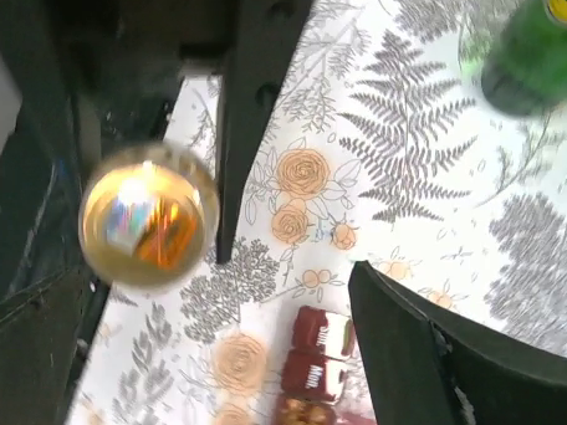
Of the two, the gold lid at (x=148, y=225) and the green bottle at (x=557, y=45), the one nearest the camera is the gold lid.
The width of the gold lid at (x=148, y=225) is 4.3 centimetres.
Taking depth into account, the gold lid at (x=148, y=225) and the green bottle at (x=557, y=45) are 27.1 centimetres apart.
